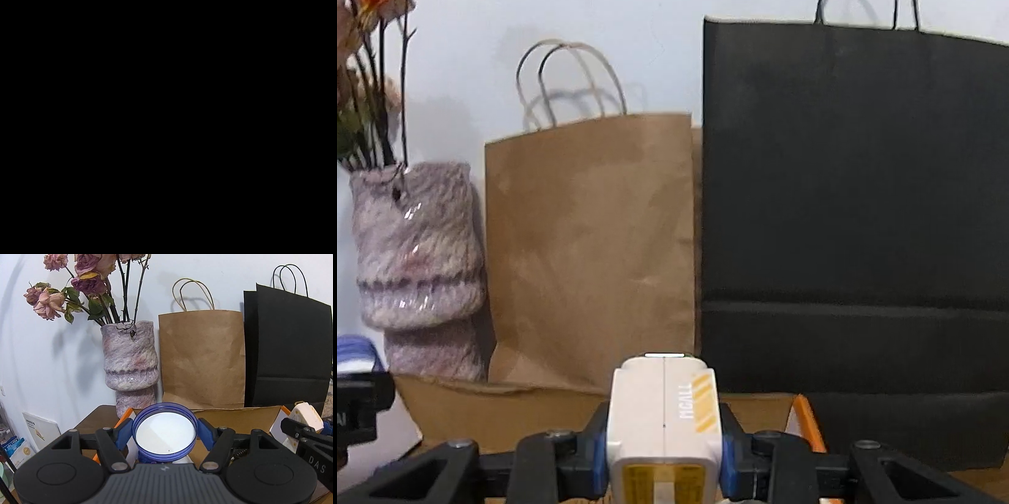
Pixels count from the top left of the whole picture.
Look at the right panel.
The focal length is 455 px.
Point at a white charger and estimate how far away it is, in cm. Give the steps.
Pixel: (663, 439)
Edges: (605, 443), (722, 443)
Apparent size = 722 − 605 = 117 px
True size ≈ 2.9 cm
Depth = focal length × true size / apparent size = 455 × 2.9 / 117 = 11.3 cm
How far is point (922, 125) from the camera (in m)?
0.249
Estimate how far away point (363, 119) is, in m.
0.327
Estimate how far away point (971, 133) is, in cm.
23.9
